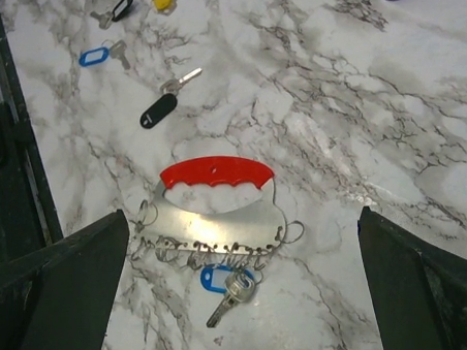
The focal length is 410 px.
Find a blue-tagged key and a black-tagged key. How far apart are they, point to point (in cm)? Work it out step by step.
Blue-tagged key: at (94, 57), depth: about 51.3 cm
Black-tagged key: at (154, 115), depth: about 43.1 cm
Gap across the image: about 12.9 cm
Depth gap = 51.3 - 43.1 = 8.2 cm
Distance = sqrt(gap across the image^2 + depth gap^2) = sqrt(12.9^2 + 8.2^2) = 15.3 cm
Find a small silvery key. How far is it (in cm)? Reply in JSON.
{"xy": [241, 287], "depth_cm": 32.2}
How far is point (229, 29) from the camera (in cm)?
44.1
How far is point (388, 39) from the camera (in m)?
0.359
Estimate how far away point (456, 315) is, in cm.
7.8
